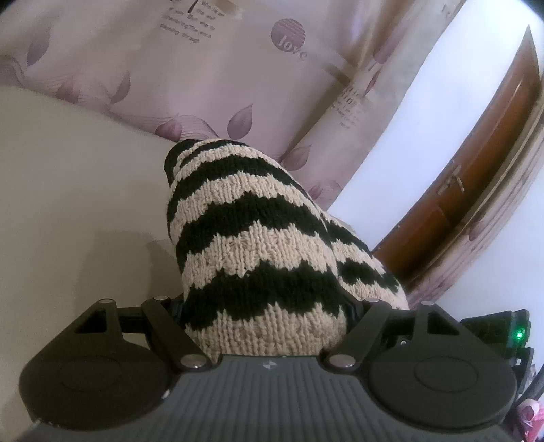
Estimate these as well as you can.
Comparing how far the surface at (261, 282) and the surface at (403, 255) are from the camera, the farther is the surface at (403, 255).
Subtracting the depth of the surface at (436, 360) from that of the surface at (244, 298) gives 3.1 centimetres.
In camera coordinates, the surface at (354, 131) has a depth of 61.4 centimetres.
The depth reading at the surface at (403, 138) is 70.9 centimetres.
